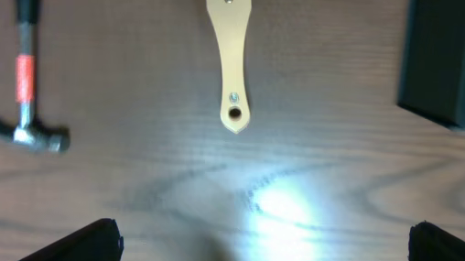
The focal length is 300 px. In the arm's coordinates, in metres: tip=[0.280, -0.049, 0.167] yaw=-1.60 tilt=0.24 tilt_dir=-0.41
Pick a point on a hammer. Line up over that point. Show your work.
Hammer: pixel (28, 135)
Going straight down, the gripper lands at: (247, 125)
Offset right in the image: about -0.179 m
Offset up in the image: about -0.004 m
Image right, in the arm's axes = (cos(yaw), sin(yaw)) = (cos(-1.60), sin(-1.60)) = (-0.029, -1.000)
Image up, in the arm's axes = (-sin(yaw), cos(yaw)) = (1.000, -0.029)
Move = offset right * image right + offset up * image up = -0.179 * (-0.029, -1.000) + (-0.004) * (1.000, -0.029) = (0.001, 0.179) m
New position = tip + move = (0.280, -0.049) + (0.001, 0.179) = (0.281, 0.130) m
Length of the move = sqrt(0.001^2 + 0.179^2) = 0.179 m
Lined up before moving (within 0.02 m)? 0.179 >= 0.02, so no
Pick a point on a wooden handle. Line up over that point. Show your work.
Wooden handle: pixel (230, 16)
Going straight down, the gripper lands at: (247, 125)
Offset right in the image: about -0.013 m
Offset up in the image: about 0.088 m
Image right, in the arm's axes = (cos(yaw), sin(yaw)) = (cos(-1.60), sin(-1.60)) = (-0.029, -1.000)
Image up, in the arm's axes = (-sin(yaw), cos(yaw)) = (1.000, -0.029)
Move = offset right * image right + offset up * image up = -0.013 * (-0.029, -1.000) + 0.088 * (1.000, -0.029) = (0.088, 0.010) m
New position = tip + move = (0.280, -0.049) + (0.088, 0.010) = (0.368, -0.039) m
Length of the move = sqrt(0.088^2 + 0.010^2) = 0.089 m
Lined up before moving (within 0.02 m)? 0.089 >= 0.02, so no
